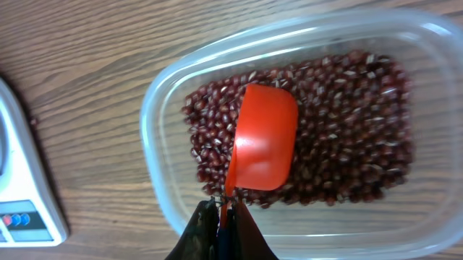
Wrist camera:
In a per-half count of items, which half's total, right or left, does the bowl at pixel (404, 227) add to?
Right
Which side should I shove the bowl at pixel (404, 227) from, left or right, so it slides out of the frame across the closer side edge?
Left
